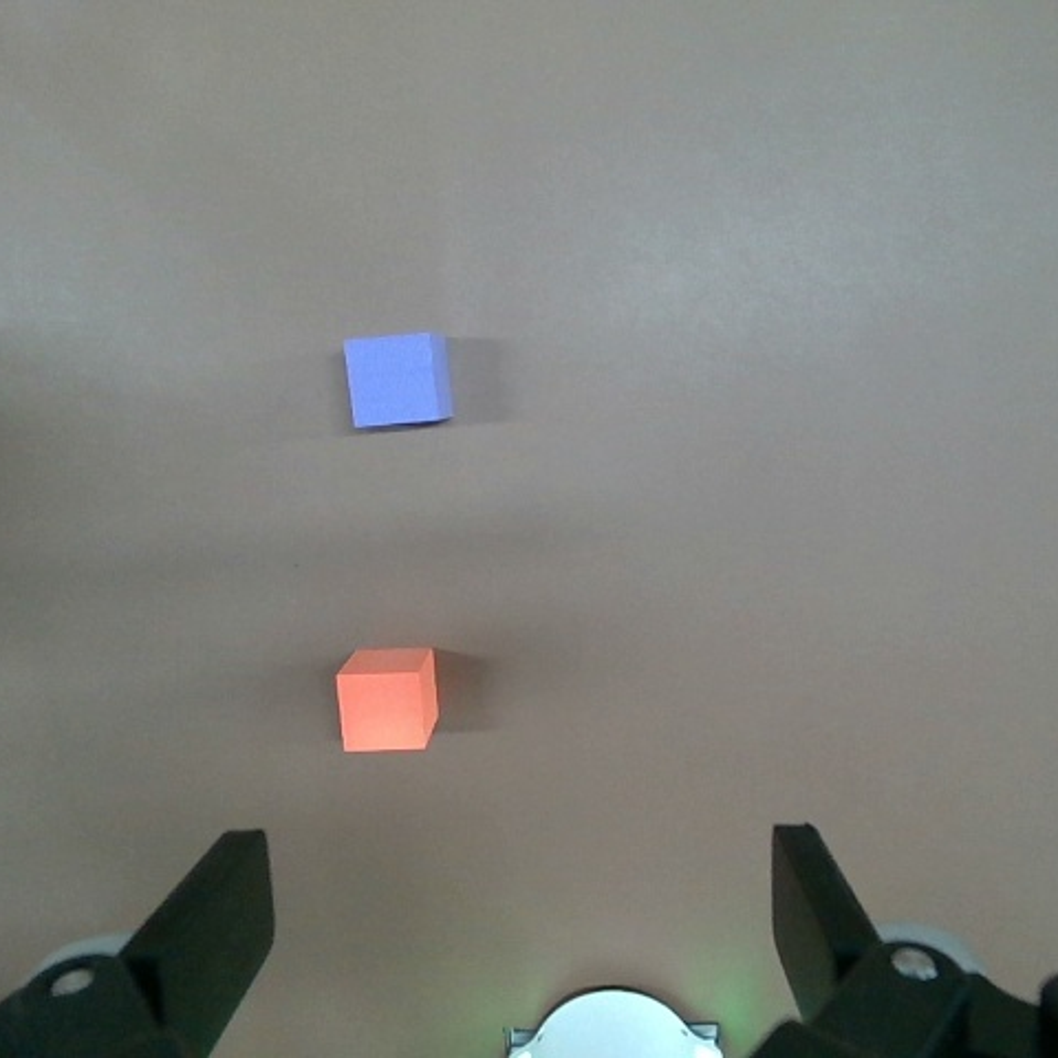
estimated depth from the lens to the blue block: 59.2 centimeters.
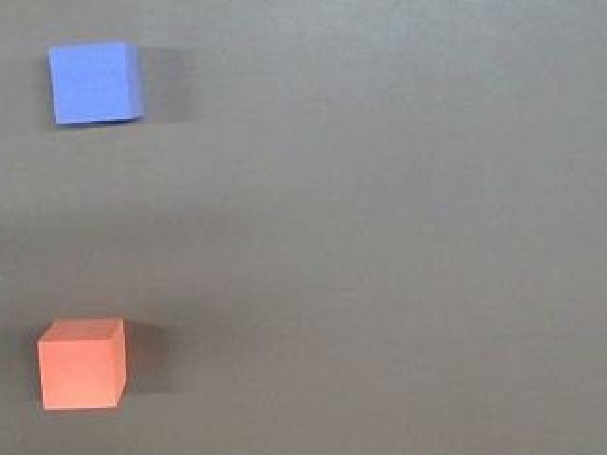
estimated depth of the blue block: 59.7 centimeters.
